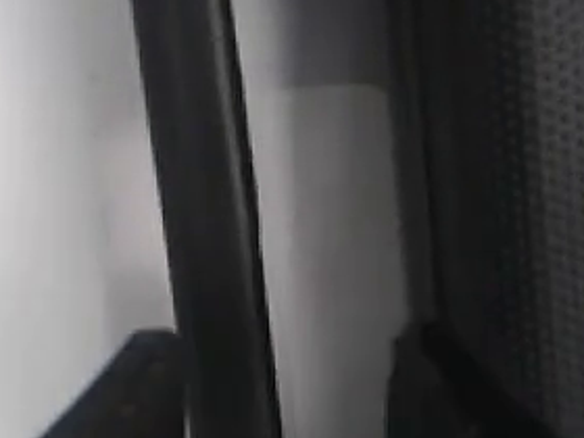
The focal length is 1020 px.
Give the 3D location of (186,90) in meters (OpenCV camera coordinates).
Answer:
(-0.014, -0.017, 0.136)

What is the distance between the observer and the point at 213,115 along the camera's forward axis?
138mm

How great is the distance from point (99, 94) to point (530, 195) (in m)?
0.08

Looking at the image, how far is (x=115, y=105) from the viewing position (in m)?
0.18

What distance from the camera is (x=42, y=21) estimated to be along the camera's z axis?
6.85 inches

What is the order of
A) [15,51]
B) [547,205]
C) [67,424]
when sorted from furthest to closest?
[15,51] → [547,205] → [67,424]

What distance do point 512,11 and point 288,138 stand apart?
6.4 cm

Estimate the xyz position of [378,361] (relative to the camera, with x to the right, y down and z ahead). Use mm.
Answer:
(16, 26, 191)

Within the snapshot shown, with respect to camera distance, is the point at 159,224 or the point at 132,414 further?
the point at 159,224

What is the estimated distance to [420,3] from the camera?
129 mm

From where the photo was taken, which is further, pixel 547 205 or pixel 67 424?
pixel 547 205

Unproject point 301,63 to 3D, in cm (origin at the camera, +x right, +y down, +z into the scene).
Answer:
(0.2, -2.7, 17.8)

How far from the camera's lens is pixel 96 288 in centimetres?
18.5

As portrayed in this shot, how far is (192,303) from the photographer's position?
14.5cm

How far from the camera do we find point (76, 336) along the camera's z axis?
187 mm

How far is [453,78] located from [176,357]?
50 millimetres

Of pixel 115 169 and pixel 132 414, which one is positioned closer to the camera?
pixel 132 414

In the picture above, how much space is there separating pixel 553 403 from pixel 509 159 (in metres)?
0.03

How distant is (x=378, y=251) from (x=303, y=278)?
1.4cm

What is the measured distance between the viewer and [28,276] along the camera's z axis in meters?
0.18

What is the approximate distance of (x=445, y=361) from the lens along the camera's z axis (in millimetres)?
106

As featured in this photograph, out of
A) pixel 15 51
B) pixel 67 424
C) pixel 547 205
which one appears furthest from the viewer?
pixel 15 51

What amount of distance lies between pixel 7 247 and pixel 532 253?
9.6cm
